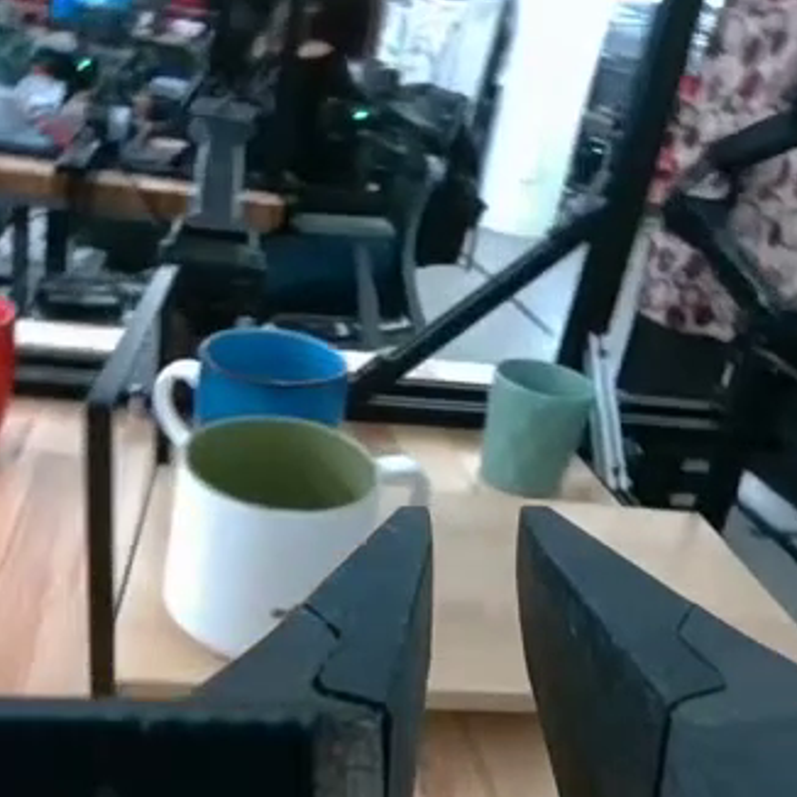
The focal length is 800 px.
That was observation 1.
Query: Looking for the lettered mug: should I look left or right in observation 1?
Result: Left
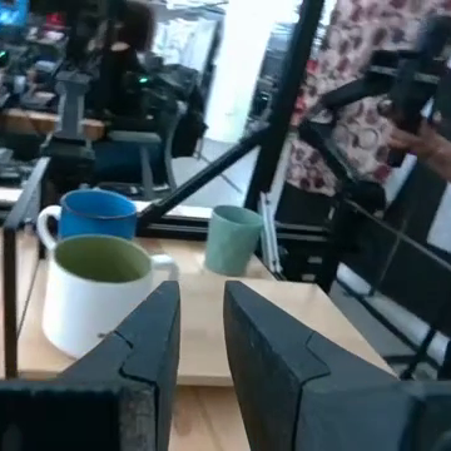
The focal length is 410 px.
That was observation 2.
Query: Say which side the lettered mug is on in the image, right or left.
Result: Left
